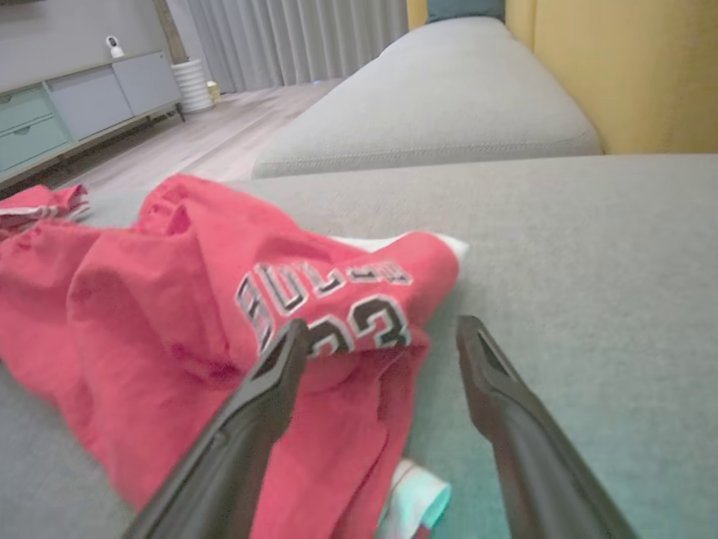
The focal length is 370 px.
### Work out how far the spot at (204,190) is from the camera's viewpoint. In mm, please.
about 232 mm

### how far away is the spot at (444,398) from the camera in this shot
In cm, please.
about 14.3 cm

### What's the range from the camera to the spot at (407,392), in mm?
about 136 mm

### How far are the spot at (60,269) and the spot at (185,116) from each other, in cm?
about 349.8 cm

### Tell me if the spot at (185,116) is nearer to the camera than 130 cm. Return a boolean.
false

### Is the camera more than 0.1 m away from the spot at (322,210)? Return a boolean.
true

